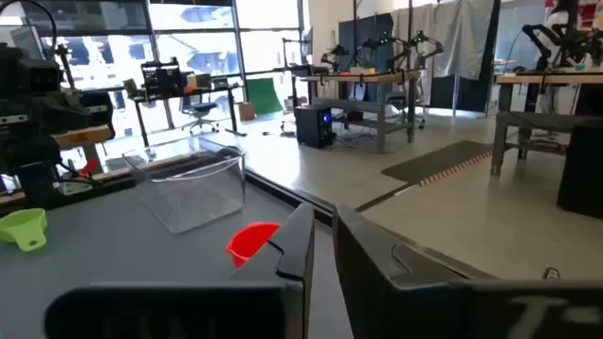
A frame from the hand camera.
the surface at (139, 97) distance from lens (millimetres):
3735
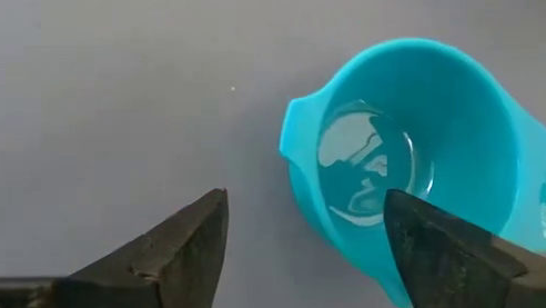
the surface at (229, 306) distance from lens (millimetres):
126
